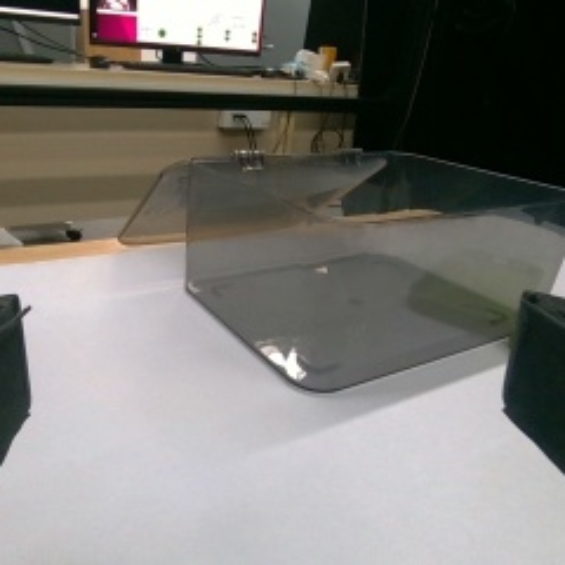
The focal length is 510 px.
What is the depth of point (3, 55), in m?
1.493
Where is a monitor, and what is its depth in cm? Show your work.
Position in the image: (177, 27)
Edges: (90, 31), (262, 31)
Size in pixels = 262 - 90 = 172 px
Actual size ~ 60.6 cm
Distance from the camera = focal length * actual size / size in pixels = 510 * 60.6 / 172 = 179.7 cm
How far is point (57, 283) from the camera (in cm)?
38.7
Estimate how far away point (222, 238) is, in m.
0.324
